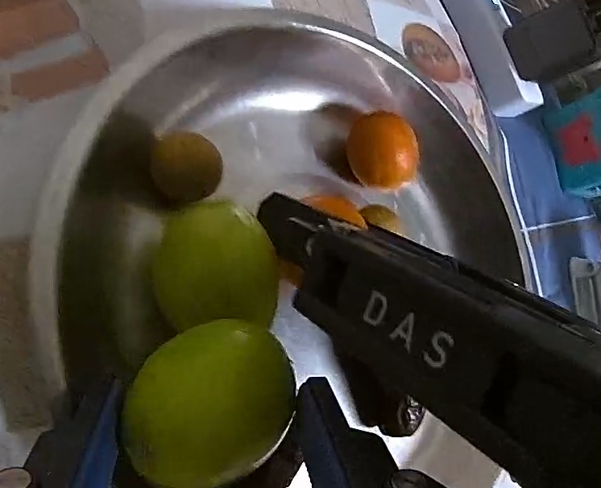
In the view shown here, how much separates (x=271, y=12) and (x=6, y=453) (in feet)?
0.593

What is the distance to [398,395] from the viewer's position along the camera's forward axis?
186mm

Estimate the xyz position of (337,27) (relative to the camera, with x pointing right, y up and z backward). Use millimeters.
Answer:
(19, 91, -196)

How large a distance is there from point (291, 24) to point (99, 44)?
74 mm

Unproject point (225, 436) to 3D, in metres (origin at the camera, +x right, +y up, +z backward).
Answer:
(-0.015, -0.042, -0.101)

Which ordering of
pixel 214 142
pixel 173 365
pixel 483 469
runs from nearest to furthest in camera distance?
1. pixel 173 365
2. pixel 214 142
3. pixel 483 469

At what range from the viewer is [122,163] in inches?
5.80

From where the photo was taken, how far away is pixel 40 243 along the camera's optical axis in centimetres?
11.2

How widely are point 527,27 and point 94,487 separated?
355mm

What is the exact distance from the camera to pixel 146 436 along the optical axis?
0.321ft

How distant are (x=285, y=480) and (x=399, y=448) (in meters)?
0.080

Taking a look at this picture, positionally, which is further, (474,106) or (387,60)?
(474,106)

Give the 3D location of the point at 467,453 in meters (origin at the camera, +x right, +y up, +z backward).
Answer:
(0.084, -0.098, -0.214)

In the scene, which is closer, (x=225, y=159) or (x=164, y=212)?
(x=164, y=212)

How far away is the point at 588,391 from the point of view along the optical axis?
0.056 metres

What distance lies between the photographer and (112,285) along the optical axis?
144 millimetres

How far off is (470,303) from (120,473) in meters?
0.102

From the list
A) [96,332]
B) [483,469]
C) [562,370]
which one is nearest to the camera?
[562,370]

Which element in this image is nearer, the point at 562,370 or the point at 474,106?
the point at 562,370

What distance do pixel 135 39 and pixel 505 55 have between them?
25.8cm

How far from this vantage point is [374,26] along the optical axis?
25.1 cm

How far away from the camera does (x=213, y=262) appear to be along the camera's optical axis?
0.427 feet

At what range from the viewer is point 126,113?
0.456 ft
